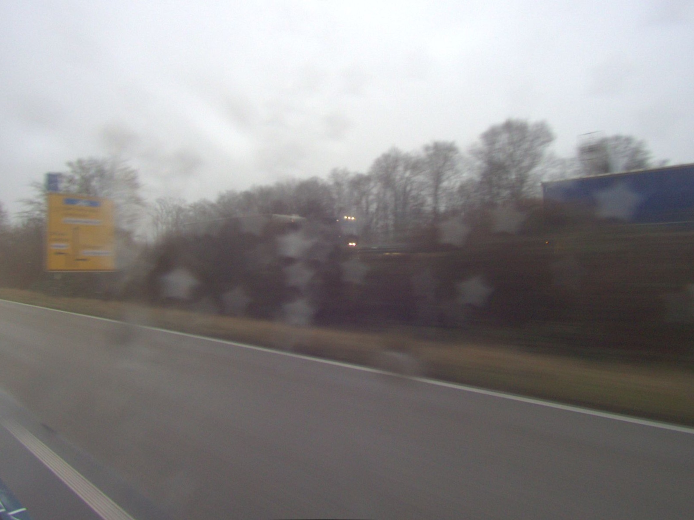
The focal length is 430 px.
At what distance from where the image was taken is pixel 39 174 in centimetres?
1999

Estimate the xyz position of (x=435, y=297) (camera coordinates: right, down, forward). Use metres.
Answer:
(2.37, 1.00, 11.82)

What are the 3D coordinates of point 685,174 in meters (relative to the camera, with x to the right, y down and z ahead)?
(14.70, -3.60, 19.59)

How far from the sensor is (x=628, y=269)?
31.0ft

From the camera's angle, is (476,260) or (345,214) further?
(345,214)

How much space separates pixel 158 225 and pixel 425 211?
645 inches

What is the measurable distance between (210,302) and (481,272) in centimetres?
1094

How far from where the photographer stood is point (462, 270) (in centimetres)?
1119

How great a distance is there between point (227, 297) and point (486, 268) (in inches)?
407

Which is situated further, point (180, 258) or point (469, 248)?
point (180, 258)

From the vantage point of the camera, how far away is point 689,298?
7.89 m

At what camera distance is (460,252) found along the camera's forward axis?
11.4m

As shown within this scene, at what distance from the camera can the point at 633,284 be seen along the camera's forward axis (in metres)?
8.34

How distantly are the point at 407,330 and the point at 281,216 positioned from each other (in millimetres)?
6435

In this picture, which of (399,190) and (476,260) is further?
(399,190)

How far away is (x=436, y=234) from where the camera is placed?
1195 cm

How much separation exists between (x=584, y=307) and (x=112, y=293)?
987 inches

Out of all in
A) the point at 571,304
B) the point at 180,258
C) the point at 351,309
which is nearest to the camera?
the point at 571,304

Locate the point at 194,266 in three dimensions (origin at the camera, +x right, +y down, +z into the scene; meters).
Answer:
(-6.45, 0.27, 17.94)

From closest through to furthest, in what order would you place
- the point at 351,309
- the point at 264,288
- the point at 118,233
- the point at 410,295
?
the point at 410,295 → the point at 351,309 → the point at 264,288 → the point at 118,233

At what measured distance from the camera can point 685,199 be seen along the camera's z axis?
19641mm

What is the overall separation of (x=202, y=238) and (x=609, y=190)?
19.3 metres

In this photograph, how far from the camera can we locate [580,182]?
72.4ft
